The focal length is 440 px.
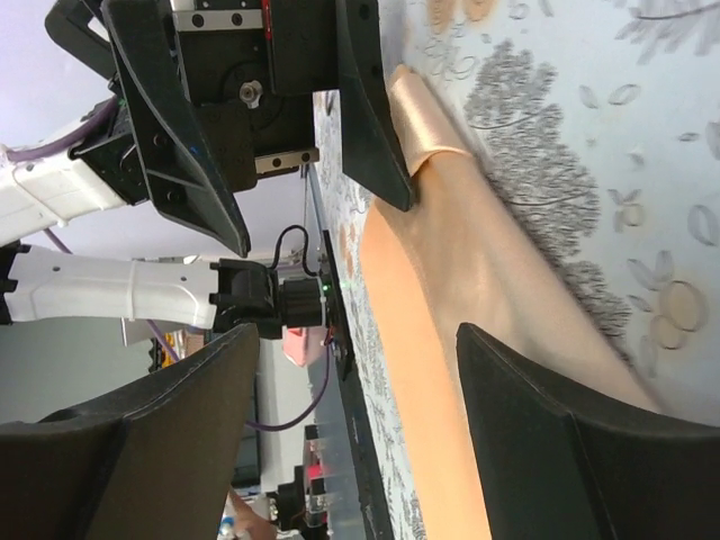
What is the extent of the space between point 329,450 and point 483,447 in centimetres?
68.3

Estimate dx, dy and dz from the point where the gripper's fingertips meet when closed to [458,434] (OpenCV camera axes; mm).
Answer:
(46, 53, 51)

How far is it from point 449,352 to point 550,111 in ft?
0.360

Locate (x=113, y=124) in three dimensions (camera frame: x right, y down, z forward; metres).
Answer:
(-0.181, -0.110, 0.320)

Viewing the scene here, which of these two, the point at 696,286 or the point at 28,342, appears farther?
the point at 28,342

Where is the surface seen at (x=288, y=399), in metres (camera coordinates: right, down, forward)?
(-0.412, 0.716, 2.531)

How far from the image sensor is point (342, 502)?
2.036 ft

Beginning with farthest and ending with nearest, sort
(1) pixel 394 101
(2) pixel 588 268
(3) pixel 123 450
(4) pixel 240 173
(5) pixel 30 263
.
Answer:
1. (5) pixel 30 263
2. (4) pixel 240 173
3. (1) pixel 394 101
4. (2) pixel 588 268
5. (3) pixel 123 450

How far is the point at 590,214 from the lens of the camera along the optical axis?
0.121 metres

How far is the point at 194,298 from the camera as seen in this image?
1.589 ft

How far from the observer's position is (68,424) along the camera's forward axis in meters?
0.062

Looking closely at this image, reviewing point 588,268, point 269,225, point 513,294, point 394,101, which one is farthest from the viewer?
point 269,225

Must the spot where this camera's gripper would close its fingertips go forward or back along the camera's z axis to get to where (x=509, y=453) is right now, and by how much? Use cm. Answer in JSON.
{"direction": "back", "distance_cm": 5.4}

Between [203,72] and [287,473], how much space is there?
7.832ft

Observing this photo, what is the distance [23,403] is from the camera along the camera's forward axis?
2.414 metres

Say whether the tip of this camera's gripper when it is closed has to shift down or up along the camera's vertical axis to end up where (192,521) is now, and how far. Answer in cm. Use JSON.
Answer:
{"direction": "down", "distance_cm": 3.1}

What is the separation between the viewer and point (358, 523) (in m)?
0.505

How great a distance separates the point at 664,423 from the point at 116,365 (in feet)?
9.664

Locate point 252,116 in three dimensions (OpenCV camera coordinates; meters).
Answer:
(-0.064, -0.094, 0.260)

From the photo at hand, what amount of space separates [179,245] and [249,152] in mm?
671

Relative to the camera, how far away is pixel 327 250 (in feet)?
1.883

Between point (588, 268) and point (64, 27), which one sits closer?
point (588, 268)

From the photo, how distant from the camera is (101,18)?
0.254 m

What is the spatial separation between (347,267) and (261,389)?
226.1 centimetres

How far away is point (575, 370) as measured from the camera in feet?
0.402

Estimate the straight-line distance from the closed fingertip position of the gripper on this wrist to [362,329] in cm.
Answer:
26.8
